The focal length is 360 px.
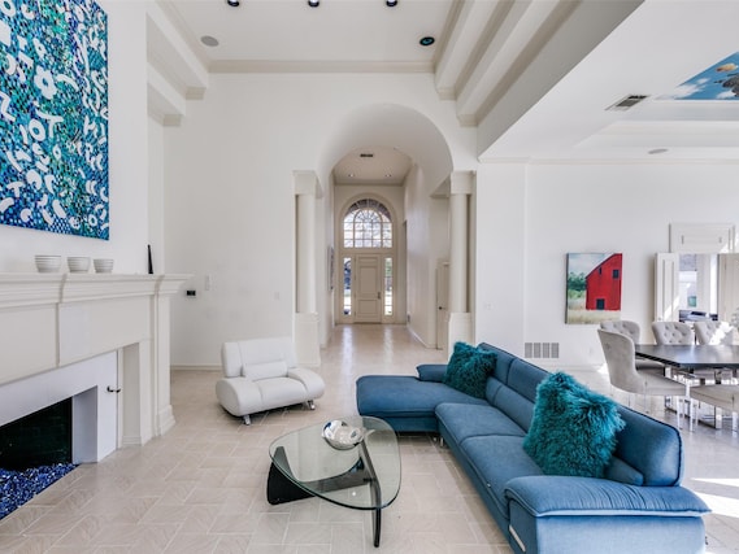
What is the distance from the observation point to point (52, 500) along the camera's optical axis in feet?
7.69

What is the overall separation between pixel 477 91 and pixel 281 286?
12.8 feet

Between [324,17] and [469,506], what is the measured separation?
17.2ft

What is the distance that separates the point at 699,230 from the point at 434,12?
216 inches

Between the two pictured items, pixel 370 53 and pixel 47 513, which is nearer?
pixel 47 513

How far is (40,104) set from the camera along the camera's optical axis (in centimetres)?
222

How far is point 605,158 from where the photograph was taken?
612 centimetres

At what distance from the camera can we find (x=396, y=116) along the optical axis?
235 inches

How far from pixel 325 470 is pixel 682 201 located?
720 cm

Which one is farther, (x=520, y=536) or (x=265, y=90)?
(x=265, y=90)

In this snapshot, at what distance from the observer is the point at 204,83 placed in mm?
5314

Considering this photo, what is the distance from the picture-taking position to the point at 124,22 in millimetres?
3190

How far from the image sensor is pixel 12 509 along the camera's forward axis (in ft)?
7.32

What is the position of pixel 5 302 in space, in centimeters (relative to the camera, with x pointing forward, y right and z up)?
(183, -195, -14)

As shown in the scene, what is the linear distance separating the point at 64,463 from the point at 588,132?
648 centimetres

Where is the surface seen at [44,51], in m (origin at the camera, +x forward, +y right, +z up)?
(2.27, -2.14, 1.49)

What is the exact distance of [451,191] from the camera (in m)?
5.99

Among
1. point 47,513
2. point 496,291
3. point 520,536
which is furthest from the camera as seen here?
point 496,291

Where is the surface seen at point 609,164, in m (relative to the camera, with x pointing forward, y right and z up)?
(6.20, 3.96, 1.87)

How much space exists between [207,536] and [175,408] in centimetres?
236

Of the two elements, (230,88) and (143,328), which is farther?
(230,88)

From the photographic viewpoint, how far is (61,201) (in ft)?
7.86

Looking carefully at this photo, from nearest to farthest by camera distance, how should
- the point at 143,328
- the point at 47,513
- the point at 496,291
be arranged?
the point at 47,513 → the point at 143,328 → the point at 496,291
